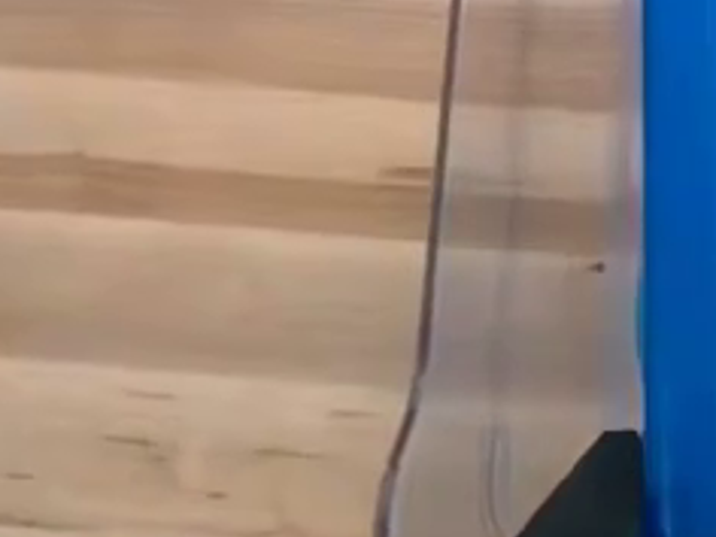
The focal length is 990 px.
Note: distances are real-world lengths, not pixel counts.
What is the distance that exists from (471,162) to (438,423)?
7.9 centimetres

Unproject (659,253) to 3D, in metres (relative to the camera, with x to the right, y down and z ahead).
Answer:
(0.028, -0.001, 0.088)

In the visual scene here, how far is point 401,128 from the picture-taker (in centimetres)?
30.6

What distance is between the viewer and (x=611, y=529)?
7.5 centimetres

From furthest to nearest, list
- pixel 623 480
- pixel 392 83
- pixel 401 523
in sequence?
pixel 392 83 → pixel 401 523 → pixel 623 480

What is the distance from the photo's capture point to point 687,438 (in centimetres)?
8.2

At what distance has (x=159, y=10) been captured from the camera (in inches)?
12.99

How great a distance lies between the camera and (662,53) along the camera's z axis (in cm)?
9.2

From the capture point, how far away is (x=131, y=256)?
0.311m

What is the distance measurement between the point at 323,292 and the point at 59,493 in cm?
9.1

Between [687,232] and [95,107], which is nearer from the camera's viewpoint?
[687,232]

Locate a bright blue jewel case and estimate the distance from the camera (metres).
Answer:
(702, 177), 0.088 metres

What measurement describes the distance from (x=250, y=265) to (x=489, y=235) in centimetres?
7.1

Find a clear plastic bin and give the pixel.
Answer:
[517,207]

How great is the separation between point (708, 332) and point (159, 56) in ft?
0.878

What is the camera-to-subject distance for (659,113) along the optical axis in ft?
0.297

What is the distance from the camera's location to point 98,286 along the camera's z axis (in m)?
0.311

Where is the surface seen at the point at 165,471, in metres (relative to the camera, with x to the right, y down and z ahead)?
(-0.052, 0.057, 0.293)
